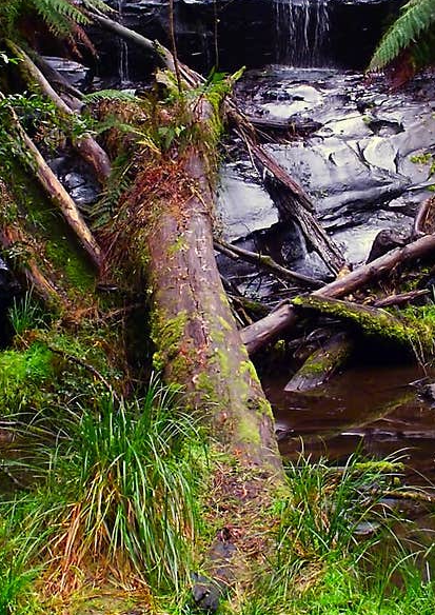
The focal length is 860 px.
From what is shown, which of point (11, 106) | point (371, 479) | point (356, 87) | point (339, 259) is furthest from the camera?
point (356, 87)

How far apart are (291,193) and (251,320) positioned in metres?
1.62

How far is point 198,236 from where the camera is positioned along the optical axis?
5.22 metres

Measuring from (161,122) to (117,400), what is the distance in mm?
2254

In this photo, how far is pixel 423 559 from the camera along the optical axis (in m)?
3.52

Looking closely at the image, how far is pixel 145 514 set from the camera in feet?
11.1

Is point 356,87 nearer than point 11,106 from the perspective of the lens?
No

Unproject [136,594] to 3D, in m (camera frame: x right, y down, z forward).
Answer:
(-0.30, 1.05, 3.23)

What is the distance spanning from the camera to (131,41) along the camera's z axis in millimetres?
9115

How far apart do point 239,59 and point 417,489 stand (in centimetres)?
778

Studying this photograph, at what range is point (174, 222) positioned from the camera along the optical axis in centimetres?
526

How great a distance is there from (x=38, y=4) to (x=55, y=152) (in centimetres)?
134

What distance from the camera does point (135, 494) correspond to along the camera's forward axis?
11.2 feet

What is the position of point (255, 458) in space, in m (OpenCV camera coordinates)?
(0.17, 0.66, 3.82)

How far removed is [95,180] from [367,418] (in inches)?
147

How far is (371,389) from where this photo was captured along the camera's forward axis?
5.94 m

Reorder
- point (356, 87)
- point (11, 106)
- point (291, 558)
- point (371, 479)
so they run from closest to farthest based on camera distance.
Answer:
point (291, 558)
point (371, 479)
point (11, 106)
point (356, 87)

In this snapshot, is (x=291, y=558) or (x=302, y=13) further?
(x=302, y=13)

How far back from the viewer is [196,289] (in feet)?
15.7

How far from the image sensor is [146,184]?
5.68 meters

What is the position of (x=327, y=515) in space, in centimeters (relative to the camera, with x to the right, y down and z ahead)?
(44, 83, 349)

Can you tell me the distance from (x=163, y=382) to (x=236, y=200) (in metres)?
4.12

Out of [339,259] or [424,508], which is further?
[339,259]
